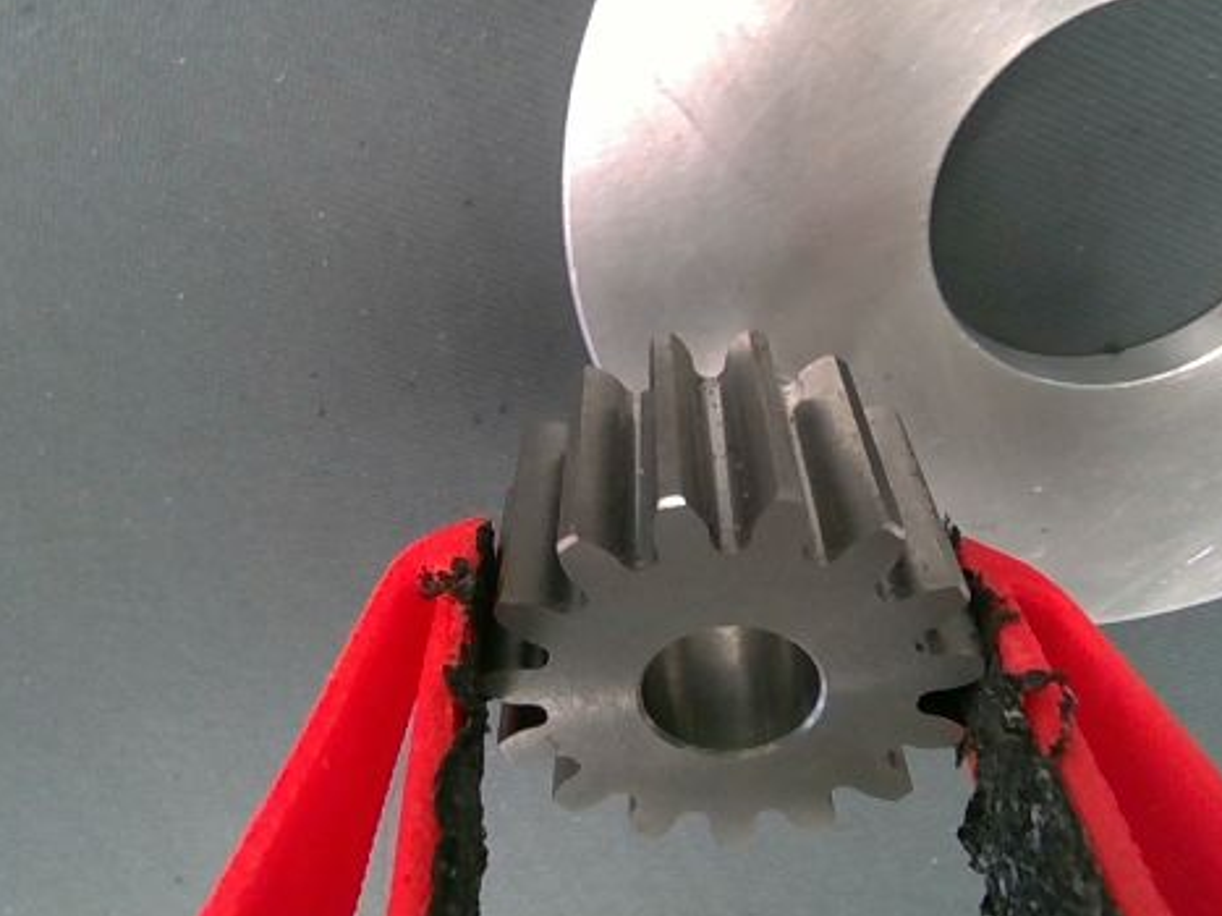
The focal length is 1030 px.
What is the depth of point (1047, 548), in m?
0.150
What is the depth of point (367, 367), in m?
0.140
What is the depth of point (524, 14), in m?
0.117
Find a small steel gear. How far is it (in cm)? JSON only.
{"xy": [733, 595], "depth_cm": 7.9}
